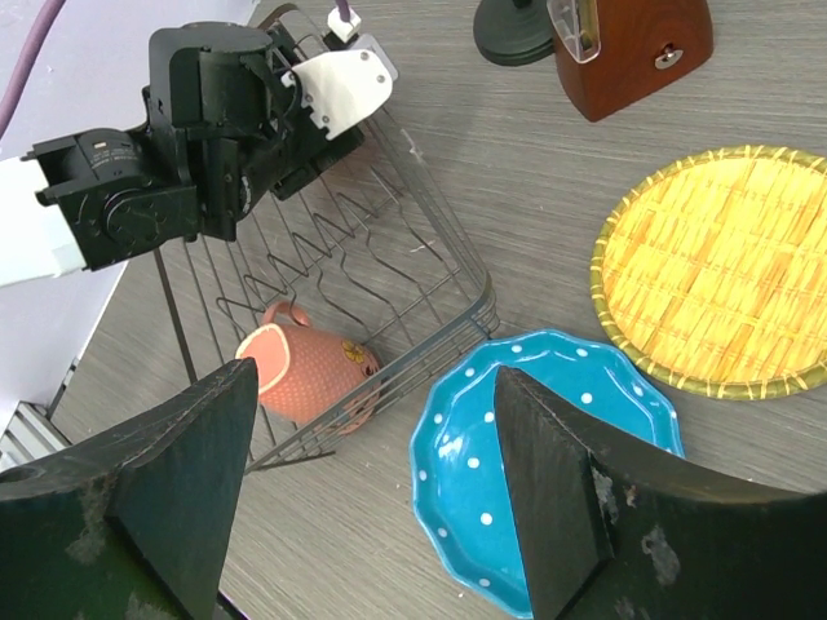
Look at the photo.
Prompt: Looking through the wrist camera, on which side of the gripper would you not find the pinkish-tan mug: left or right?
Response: right

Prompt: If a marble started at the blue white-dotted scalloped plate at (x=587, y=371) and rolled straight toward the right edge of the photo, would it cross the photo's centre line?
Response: no

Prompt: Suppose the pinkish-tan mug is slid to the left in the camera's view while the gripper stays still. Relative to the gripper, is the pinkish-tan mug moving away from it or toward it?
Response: away from it

